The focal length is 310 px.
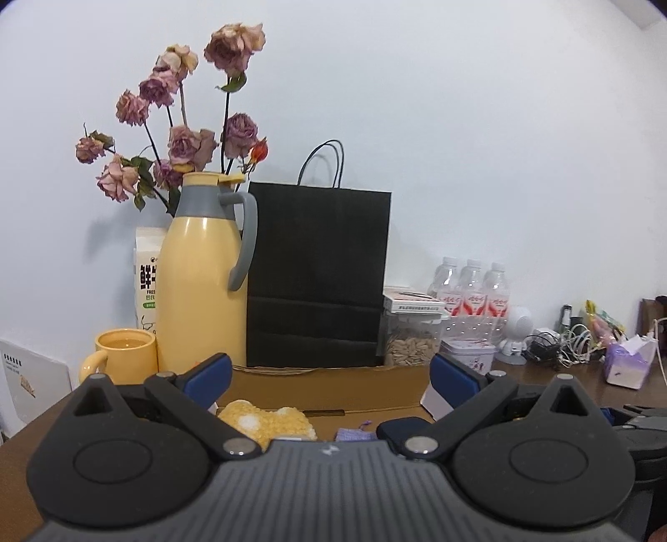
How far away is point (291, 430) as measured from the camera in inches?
10.85

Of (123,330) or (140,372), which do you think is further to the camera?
(123,330)

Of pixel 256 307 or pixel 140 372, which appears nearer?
pixel 140 372

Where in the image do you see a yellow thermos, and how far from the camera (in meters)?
(200,279), 0.372 meters

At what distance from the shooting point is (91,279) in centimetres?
60.8

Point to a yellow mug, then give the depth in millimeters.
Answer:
(123, 355), 333 millimeters

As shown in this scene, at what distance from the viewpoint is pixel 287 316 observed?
0.53 m

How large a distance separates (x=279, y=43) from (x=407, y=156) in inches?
16.14

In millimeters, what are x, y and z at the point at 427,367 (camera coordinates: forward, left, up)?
(419, -138, -128)

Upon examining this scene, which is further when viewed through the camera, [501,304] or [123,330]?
[501,304]

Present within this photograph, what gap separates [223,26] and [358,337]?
79.7 cm

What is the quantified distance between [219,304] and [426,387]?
0.32m

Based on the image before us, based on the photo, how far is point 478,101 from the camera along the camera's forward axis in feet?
2.00

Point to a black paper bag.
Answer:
[317,275]

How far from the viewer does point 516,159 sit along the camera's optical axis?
632mm

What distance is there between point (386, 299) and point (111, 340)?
1.480 ft

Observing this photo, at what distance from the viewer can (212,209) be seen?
38.8cm

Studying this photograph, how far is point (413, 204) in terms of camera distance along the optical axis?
63.5 centimetres

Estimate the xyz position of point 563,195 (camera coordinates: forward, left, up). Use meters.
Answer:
(0.647, -0.627, 0.224)

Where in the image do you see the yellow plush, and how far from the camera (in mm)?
[267,419], 277 mm

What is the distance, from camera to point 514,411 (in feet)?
0.26

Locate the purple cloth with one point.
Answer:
[354, 435]
